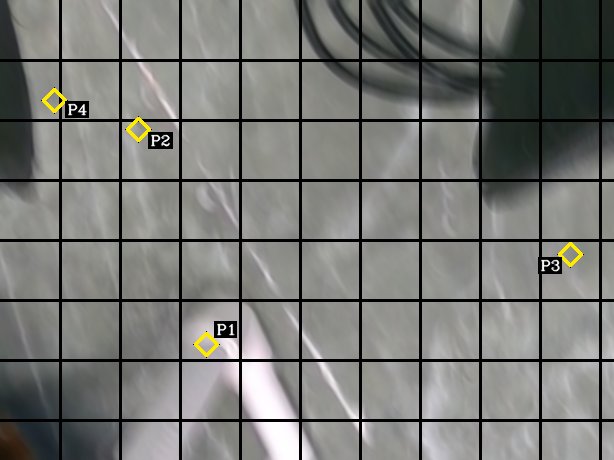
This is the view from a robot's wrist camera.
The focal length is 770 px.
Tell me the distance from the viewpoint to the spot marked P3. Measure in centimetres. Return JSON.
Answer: {"estimate_cm": 39.4}
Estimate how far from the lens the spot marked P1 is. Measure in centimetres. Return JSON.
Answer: {"estimate_cm": 38.7}
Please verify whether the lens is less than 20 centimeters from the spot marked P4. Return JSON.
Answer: {"estimate": false}
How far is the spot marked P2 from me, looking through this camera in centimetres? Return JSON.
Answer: {"estimate_cm": 40.7}
